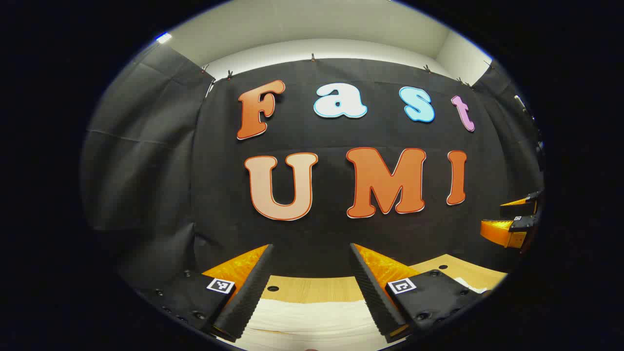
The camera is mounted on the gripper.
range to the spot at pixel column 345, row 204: 46 cm.
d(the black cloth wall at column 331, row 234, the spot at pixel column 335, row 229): 2 cm.
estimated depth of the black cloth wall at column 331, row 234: 46 cm.
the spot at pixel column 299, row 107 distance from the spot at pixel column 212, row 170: 42 cm.
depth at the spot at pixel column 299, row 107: 49 cm.
